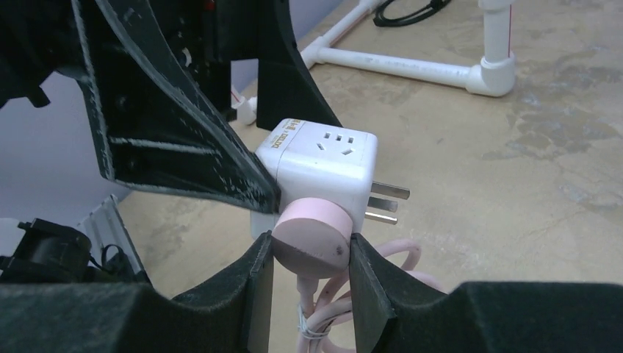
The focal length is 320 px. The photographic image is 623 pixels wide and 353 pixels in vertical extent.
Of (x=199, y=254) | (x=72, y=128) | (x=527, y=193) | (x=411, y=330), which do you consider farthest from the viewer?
(x=72, y=128)

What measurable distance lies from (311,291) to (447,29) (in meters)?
0.519

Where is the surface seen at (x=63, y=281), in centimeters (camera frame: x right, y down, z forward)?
(-26.6, 10.5, 33.0)

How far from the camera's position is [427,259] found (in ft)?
0.971

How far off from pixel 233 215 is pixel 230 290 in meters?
0.385

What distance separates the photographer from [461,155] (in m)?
0.352

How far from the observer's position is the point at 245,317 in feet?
0.242

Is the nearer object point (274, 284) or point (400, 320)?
point (400, 320)

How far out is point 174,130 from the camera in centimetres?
14.3

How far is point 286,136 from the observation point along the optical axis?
16.0cm

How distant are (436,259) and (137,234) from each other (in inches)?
18.49

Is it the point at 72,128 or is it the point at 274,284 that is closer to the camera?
the point at 274,284

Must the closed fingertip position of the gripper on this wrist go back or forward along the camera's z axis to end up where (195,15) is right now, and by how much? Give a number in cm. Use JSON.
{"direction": "forward", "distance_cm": 3.4}

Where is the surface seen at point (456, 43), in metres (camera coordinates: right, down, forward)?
(0.212, -0.210, 0.483)

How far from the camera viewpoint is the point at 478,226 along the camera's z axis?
29.4 cm

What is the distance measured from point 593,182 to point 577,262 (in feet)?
0.263

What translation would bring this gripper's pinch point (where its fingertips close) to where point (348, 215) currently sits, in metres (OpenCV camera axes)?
(0.016, -0.011, -0.006)

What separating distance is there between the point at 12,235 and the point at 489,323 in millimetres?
434

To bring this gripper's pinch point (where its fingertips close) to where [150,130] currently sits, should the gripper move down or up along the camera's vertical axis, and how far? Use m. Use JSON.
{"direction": "up", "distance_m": 0.049}

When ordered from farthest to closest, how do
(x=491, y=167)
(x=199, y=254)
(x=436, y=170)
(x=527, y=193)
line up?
(x=199, y=254) > (x=436, y=170) > (x=491, y=167) > (x=527, y=193)

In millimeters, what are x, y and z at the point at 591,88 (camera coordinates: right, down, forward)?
(291, -98, 334)

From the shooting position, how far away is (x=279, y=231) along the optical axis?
13.3 cm

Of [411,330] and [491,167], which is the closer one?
[411,330]

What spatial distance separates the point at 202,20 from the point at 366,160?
12.8cm

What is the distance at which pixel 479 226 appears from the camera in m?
0.294

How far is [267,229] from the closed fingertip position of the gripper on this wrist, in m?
0.025

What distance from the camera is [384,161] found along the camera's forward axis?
0.395 m
